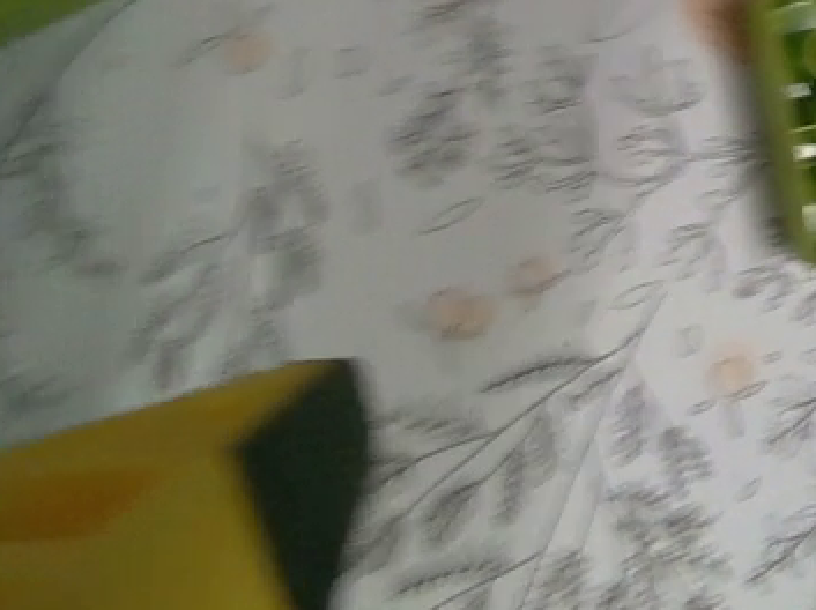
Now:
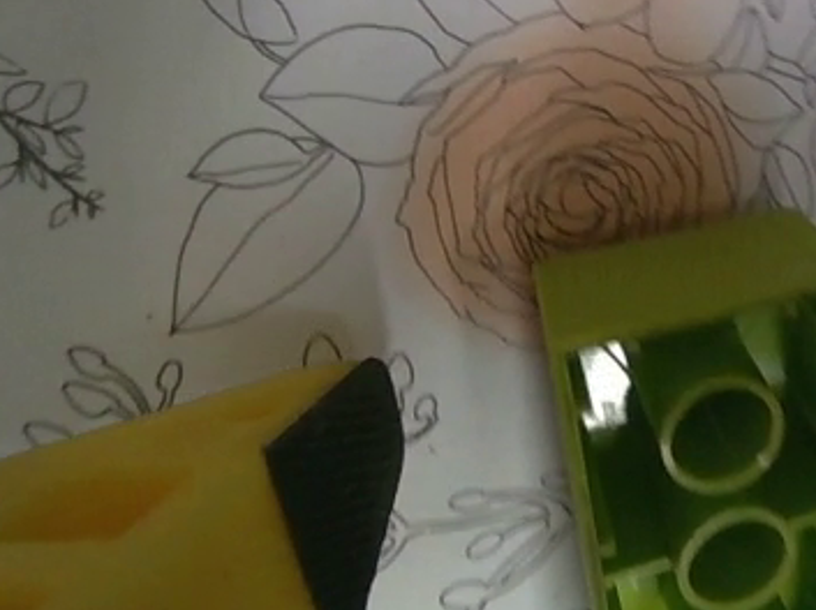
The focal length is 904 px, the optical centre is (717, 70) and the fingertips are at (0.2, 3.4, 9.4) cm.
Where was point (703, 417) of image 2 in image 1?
out of view
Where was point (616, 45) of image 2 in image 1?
out of view
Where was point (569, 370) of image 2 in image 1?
[767, 30]
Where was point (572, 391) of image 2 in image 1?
[770, 37]
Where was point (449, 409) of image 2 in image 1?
[704, 92]
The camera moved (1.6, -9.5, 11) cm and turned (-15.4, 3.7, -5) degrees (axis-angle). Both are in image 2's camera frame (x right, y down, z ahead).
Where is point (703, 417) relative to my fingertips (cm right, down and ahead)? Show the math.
Match in image 1: out of view, so can't triangulate
Estimated depth ≈ 9.7 cm
Right of the camera = (x - centre x) · depth / focal length = (703 - 717) · 9.7 / 904 = -0.2 cm
Down from the camera = (y - centre y) · depth / focal length = (417 - 70) · 9.7 / 904 = 3.7 cm
From the fingertips = (right, down, depth) - fingertips = (-0.2, 3.7, 9.7) - (0.2, 3.4, 9.4) = (-0.4, 0.3, 0.3) cm
If I closed now, would that point be between the fingertips? yes
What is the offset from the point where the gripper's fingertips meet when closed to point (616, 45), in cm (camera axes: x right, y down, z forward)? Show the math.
Match in image 1: out of view, so can't triangulate
Estimated depth ≈ 10.2 cm
Right of the camera = (x - centre x) · depth / focal length = (616 - 717) · 10.2 / 904 = -1.1 cm
Down from the camera = (y - centre y) · depth / focal length = (45 - 70) · 10.2 / 904 = -0.3 cm
From the fingertips = (right, down, depth) - fingertips = (-1.1, -0.3, 10.2) - (0.2, 3.4, 9.4) = (-1.3, -3.7, 0.8) cm
If I closed now, would that point be between the fingertips? no
